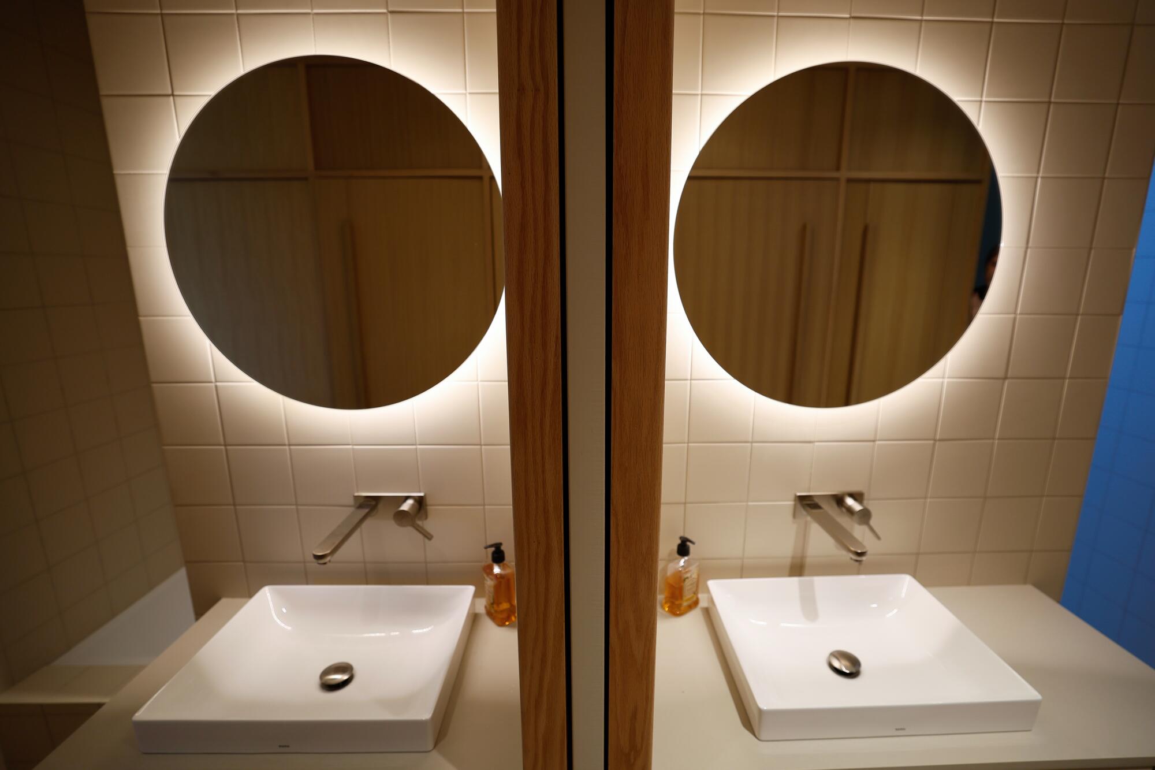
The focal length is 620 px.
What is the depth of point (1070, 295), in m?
1.16
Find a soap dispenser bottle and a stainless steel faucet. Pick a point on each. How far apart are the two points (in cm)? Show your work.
Soap dispenser bottle: at (499, 587), depth: about 113.6 cm
Stainless steel faucet: at (367, 509), depth: about 116.5 cm
Difference in the image plane: about 28.7 cm
Depth difference = 116.5 - 113.6 = 2.9 cm
Distance = sqrt(difference in the image plane^2 + depth difference^2) = sqrt(28.7^2 + 2.9^2) = 28.8 cm
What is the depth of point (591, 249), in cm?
56.5
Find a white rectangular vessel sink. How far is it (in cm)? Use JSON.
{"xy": [292, 661], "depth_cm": 108.6}
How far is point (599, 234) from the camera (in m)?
0.56
